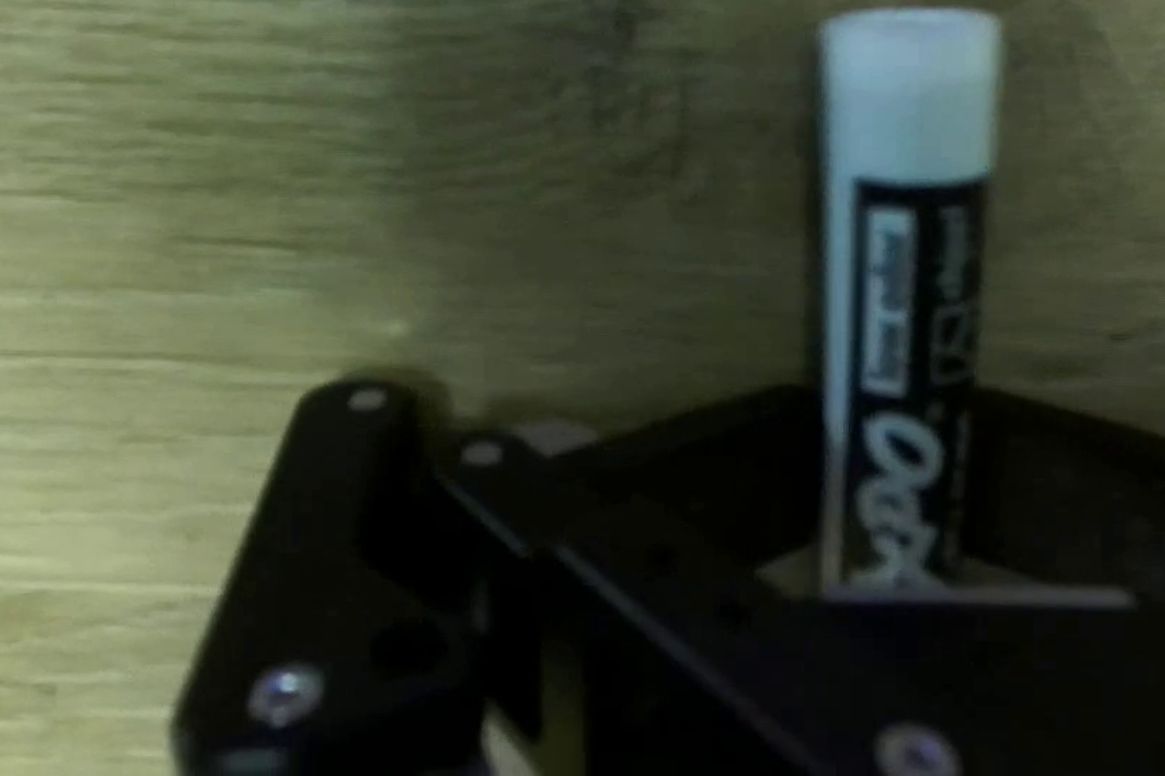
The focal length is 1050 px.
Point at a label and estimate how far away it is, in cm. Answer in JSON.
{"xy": [916, 234], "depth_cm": 11.9}
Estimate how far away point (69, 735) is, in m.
0.153
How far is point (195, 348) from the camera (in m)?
0.136
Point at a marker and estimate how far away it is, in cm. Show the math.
Pixel: (910, 62)
Edge pixels: (825, 300), (978, 300)
Size in the image = 978 - 825 = 153 px
Physical size ≈ 1.8 cm
Depth = focal length · physical size / size in the image = 1050 · 1.8 / 153 = 12.4 cm
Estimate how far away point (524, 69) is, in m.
0.127
